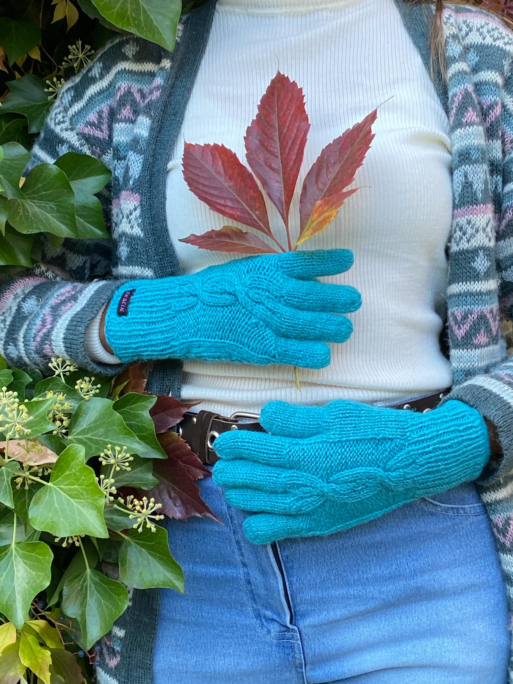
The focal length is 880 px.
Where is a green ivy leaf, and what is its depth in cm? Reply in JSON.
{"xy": [104, 430], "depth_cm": 76.0}
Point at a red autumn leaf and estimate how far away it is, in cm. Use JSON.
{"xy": [278, 141], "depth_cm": 78.1}
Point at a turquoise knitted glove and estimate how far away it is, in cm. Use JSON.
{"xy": [344, 464], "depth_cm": 79.6}
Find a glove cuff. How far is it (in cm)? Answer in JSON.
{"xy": [452, 445], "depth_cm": 79.4}
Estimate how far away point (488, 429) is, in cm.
80.8
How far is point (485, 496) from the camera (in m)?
0.873
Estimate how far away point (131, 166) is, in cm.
90.3
